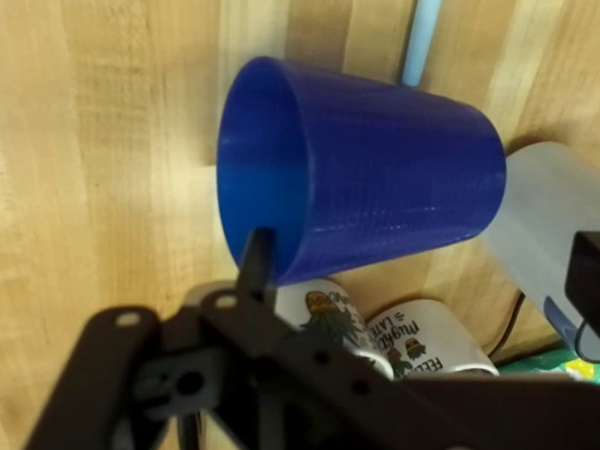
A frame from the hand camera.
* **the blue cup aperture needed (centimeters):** 6.5
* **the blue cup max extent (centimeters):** 10.8
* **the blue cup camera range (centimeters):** 15.8
